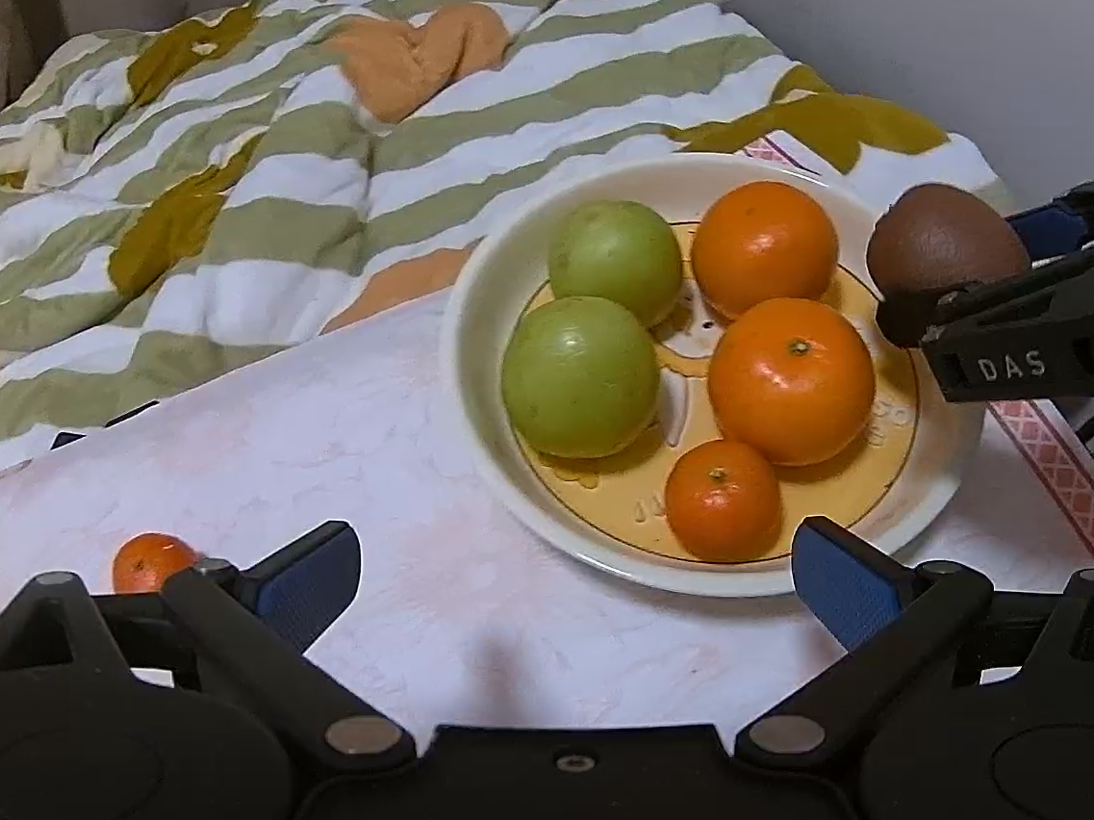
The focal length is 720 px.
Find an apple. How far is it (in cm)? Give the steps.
Position in the image: (580, 370)
Edges: (580, 296), (580, 457)
Size in the image = 457 - 296 = 161 px
Physical size ≈ 5.3 cm
Depth = focal length · physical size / size in the image = 720 · 5.3 / 161 = 23.7 cm
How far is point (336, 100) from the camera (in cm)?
68.4
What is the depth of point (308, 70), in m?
0.743
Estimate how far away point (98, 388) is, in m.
0.530
